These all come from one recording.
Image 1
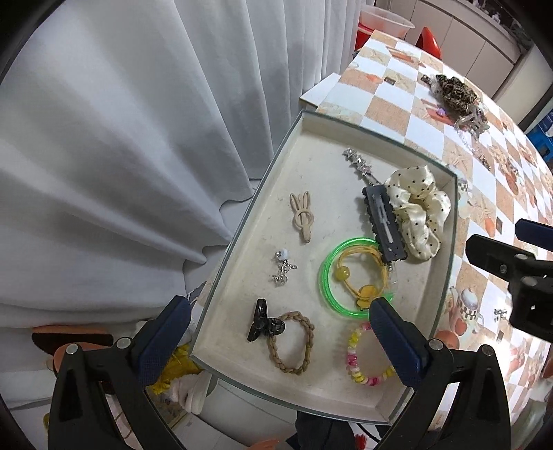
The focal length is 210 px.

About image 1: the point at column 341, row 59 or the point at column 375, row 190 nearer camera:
The point at column 375, row 190.
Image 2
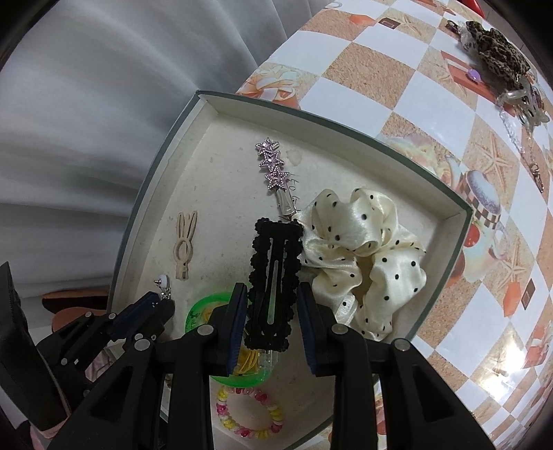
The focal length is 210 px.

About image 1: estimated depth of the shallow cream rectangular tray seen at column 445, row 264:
0.171 metres.
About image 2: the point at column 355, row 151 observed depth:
0.113 metres.
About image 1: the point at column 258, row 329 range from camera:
0.183 metres.
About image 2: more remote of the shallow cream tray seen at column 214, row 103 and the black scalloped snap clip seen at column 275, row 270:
The shallow cream tray.
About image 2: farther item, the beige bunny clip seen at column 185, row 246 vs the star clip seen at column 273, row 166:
The beige bunny clip.
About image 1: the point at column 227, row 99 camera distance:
0.425 metres.
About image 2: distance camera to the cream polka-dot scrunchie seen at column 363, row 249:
0.093 metres.
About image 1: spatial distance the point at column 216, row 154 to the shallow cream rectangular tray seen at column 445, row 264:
0.559 metres.
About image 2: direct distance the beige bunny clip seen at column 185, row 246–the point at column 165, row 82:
0.342 metres.
